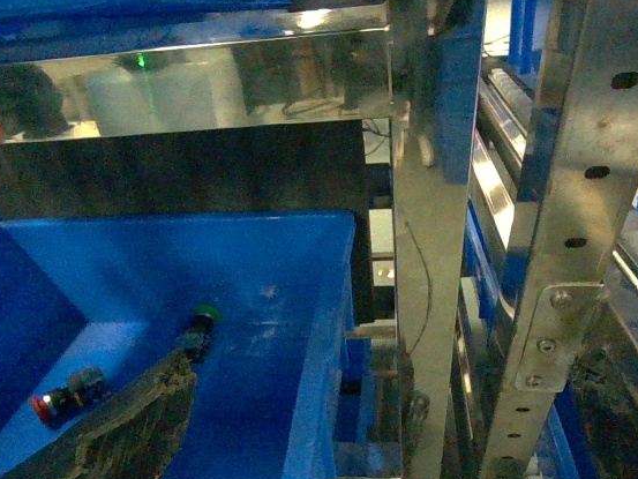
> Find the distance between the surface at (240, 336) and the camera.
The surface at (240, 336) sits about 61.3 centimetres away.
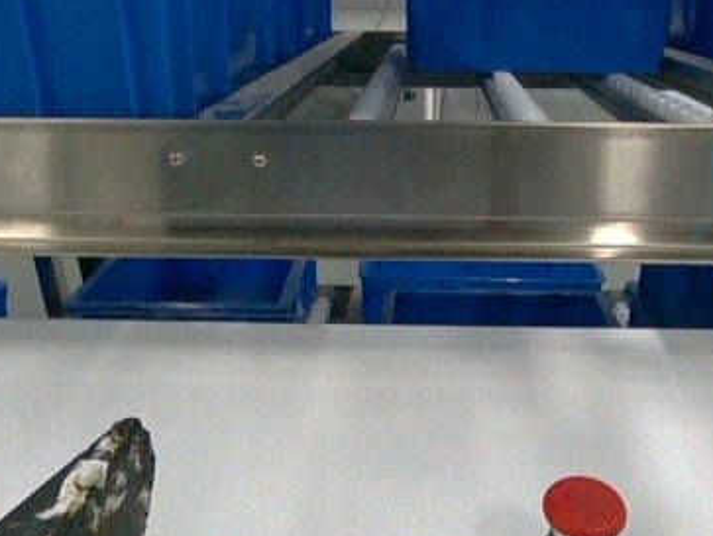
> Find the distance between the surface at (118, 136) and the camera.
The surface at (118, 136) sits about 51.6 centimetres away.
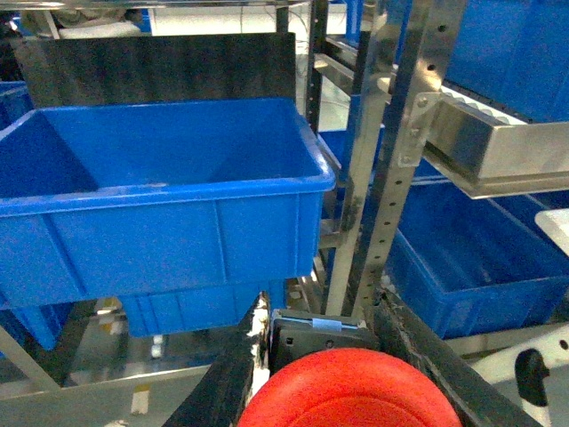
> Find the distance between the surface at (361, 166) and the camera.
The surface at (361, 166) sits about 59.2 centimetres away.
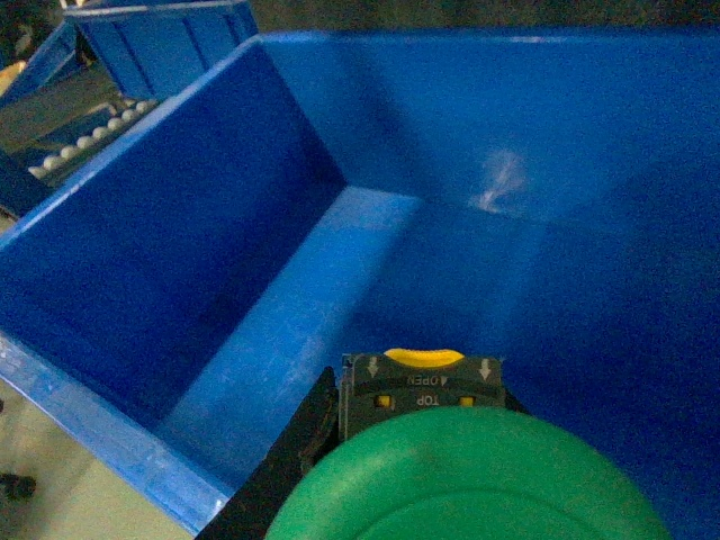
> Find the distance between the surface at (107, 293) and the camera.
The surface at (107, 293) sits about 35.8 centimetres away.
